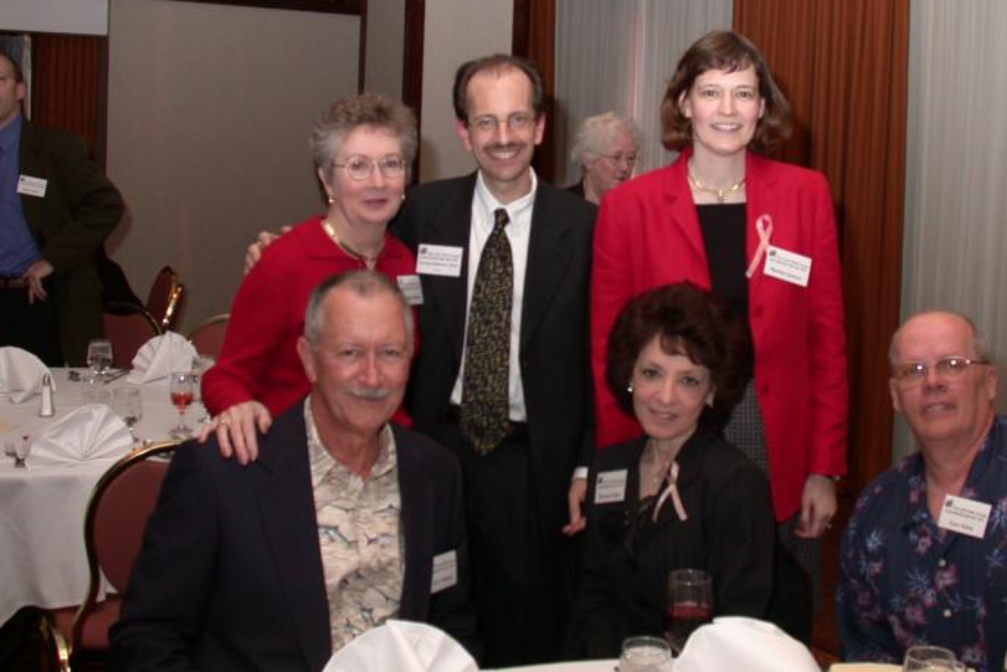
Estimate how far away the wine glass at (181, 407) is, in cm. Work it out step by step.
Edges: (182, 372), (182, 438)
Actual span ≈ 20.2 cm
Span in the image = 438 - 372 = 66 px
Focal length ≈ 1390 px
Depth = focal length · actual span / span in the image = 1390 · 20.2 / 66 = 425.4 cm
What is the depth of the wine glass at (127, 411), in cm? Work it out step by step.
Edges: (135, 385), (135, 442)
Actual span ≈ 17.2 cm
Span in the image = 442 - 385 = 57 px
Depth = focal length · actual span / span in the image = 1390 · 17.2 / 57 = 419.4 cm
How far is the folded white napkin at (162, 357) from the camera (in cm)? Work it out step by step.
Edges: (127, 377), (198, 356)
Actual span ≈ 26.3 cm
Span in the image = √((198 - 127)² + (377 - 356)²) = 74 px
Depth = focal length · actual span / span in the image = 1390 · 26.3 / 74 = 494.0 cm
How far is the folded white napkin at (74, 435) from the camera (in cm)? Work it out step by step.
Edges: (28, 454), (133, 438)
Actual span ≈ 28.3 cm
Span in the image = √((133 - 28)² + (454 - 438)²) = 106 px
Depth = focal length · actual span / span in the image = 1390 · 28.3 / 106 = 371.1 cm
